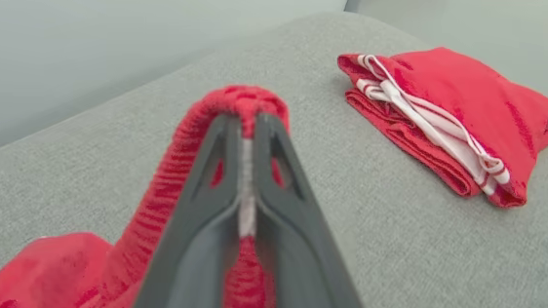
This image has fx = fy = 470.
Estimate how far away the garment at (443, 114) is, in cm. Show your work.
True size ~ 20.0 cm
Edge pixels: (338, 59), (535, 162)
Size in the image = sqrt((535 - 338)**2 + (162 - 59)**2) = 222 px
Distance from the camera = focal length * true size / size in the image = 470 * 20.0 / 222 = 42.3 cm
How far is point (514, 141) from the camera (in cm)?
42.9
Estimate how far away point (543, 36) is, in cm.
158.8
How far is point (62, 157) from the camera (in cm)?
36.9
